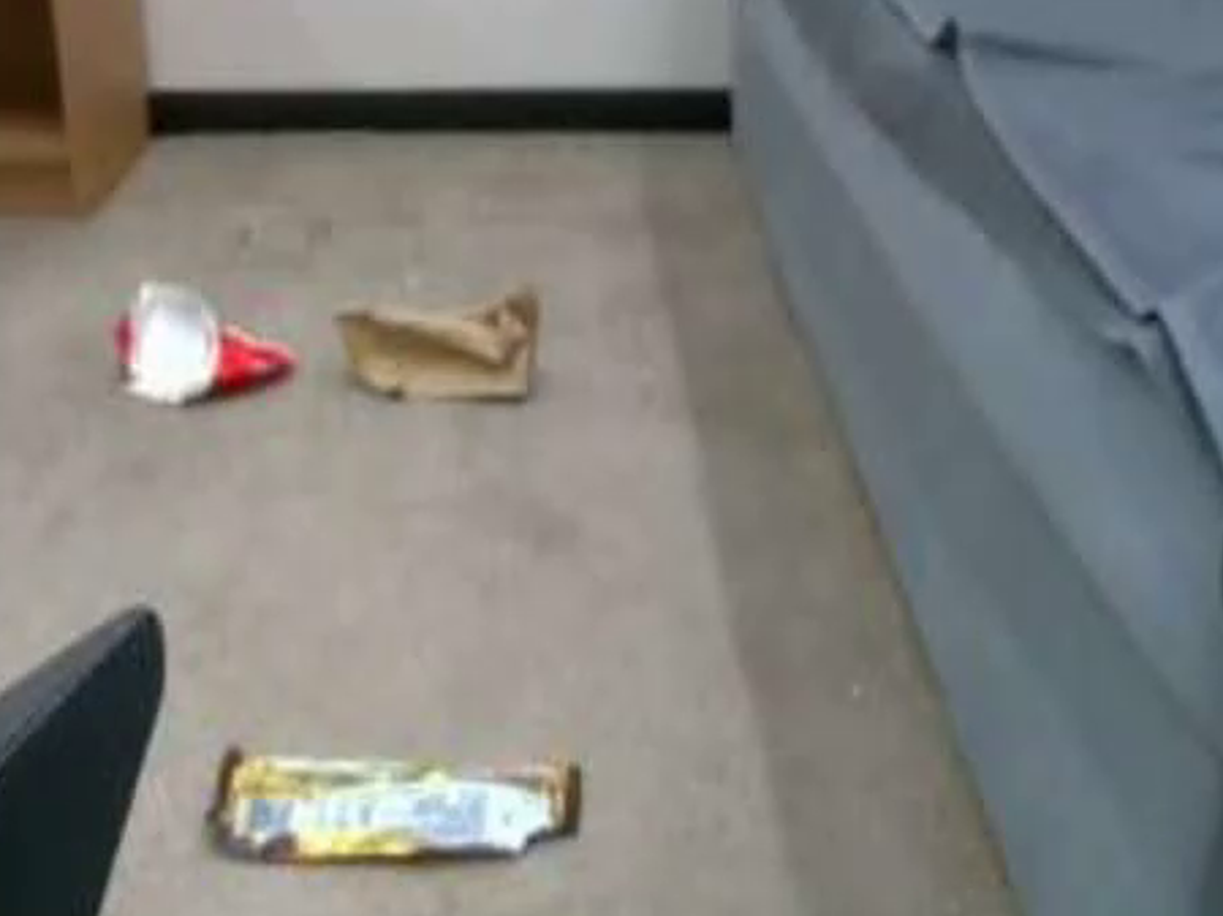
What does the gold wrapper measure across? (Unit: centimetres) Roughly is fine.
approx. 6 centimeters

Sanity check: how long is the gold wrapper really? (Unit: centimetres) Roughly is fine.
approx. 21 centimeters

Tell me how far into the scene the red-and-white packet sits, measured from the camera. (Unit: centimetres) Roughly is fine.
approx. 119 centimeters

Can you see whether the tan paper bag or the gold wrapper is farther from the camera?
the tan paper bag

